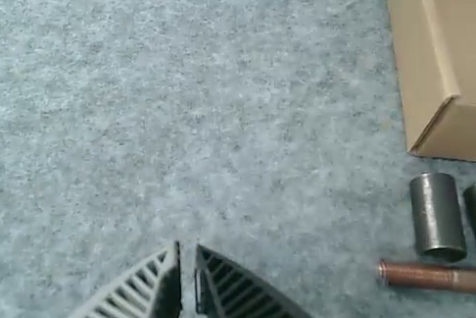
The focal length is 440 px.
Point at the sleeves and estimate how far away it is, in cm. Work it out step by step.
Location: (437, 216)
Edge pixels: (433, 173), (441, 258)
Size in pixels = sqrt((441 - 433)^2 + (258 - 173)^2) = 85 px
Physical size: about 3.4 cm
Distance = focal length * physical size / size in pixels = 440 * 3.4 / 85 = 17.6 cm
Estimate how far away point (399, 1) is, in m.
0.237
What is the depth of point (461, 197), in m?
0.193
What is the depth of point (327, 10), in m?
0.255
